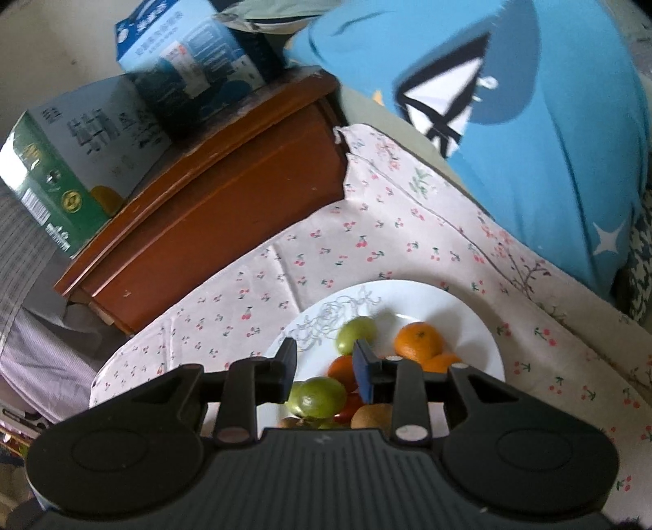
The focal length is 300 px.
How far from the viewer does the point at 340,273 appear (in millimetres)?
323

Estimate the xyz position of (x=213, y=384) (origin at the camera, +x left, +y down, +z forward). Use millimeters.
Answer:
(33, 34, 86)

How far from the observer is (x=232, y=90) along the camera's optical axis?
0.450 metres

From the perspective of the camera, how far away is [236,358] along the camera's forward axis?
0.312 m

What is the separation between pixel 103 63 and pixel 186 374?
80.2 cm

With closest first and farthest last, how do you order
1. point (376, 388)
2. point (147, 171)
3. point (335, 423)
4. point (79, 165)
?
1. point (376, 388)
2. point (335, 423)
3. point (79, 165)
4. point (147, 171)

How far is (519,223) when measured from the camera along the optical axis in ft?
0.442

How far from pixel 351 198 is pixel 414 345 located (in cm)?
23.9

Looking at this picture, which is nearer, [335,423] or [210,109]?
[335,423]

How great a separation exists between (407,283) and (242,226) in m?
0.238

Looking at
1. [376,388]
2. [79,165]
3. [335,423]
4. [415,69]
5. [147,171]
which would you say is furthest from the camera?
[147,171]

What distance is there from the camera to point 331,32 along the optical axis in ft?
0.678

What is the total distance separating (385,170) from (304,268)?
144mm

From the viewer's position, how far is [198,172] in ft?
1.041

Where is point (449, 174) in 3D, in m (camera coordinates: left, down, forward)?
(-0.088, -0.068, 0.189)

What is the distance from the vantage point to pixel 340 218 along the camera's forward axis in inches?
14.84

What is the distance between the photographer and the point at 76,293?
531 mm

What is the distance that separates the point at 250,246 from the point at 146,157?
26.4 centimetres

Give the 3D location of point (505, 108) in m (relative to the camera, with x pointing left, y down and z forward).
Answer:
(-0.079, -0.072, 0.099)

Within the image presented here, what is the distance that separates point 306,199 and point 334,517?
38.8 cm

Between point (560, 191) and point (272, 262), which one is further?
point (272, 262)

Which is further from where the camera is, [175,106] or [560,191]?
[175,106]

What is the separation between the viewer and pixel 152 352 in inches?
15.40
